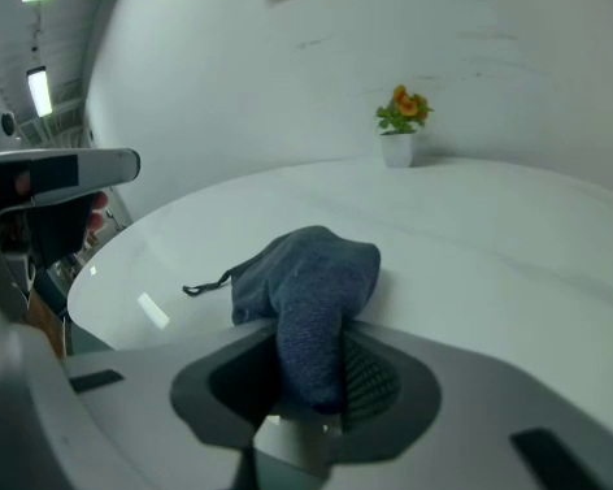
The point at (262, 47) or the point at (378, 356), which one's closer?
The point at (378, 356).

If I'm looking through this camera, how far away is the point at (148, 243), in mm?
341 mm.

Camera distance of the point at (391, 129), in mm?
323 mm.

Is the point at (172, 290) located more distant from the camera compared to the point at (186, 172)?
No.

